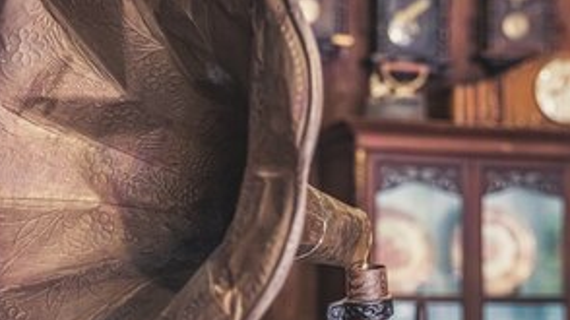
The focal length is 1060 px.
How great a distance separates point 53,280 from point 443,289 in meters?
2.04

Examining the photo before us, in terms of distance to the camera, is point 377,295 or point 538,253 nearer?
point 377,295

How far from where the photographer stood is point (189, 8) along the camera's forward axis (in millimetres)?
1413

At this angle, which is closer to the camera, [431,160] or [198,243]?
[198,243]

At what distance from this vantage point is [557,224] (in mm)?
3443

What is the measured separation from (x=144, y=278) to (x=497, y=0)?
2.55 metres

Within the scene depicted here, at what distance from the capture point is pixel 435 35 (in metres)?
3.69

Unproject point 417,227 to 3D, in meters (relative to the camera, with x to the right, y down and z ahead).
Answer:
(0.42, 0.22, 3.36)

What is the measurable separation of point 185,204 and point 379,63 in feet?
6.82

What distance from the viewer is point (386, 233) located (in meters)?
3.34

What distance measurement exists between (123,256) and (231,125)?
25 centimetres

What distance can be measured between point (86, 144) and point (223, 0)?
1.31 feet

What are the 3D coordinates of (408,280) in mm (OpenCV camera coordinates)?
(386, 376, 3323)

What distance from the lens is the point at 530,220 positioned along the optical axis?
11.3 ft

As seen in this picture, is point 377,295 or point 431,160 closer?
point 377,295

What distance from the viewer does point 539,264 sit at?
3.42 m

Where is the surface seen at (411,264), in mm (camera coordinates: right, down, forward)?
(400, 330, 3344)

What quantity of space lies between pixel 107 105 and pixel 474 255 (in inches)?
78.9

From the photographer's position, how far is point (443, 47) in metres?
3.68

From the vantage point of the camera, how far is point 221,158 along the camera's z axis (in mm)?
1607

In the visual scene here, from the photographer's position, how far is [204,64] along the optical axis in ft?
4.90
